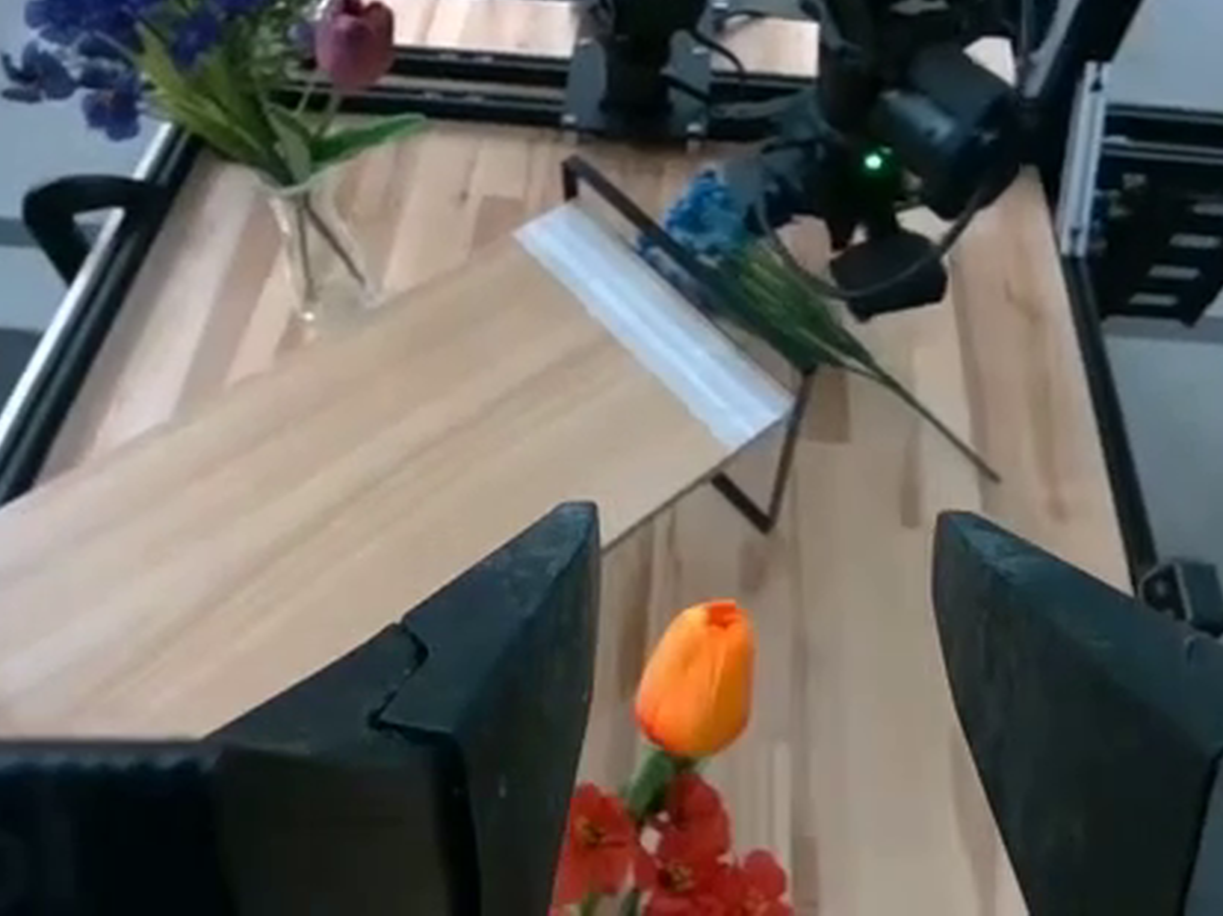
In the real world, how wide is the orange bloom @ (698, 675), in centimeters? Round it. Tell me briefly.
The orange bloom @ (698, 675): about 3 centimeters.
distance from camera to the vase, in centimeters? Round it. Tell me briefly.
It's about 71 centimeters away.
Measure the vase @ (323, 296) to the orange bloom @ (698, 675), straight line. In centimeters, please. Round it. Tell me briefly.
I get 54 centimeters.
